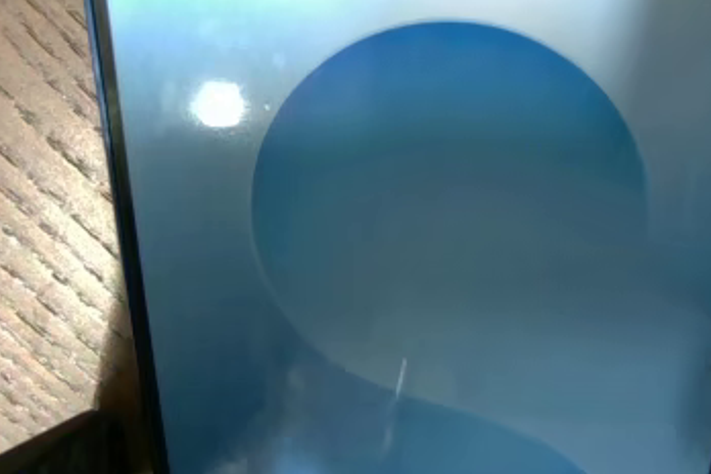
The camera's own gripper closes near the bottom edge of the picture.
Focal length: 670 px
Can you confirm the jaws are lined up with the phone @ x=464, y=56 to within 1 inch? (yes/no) no
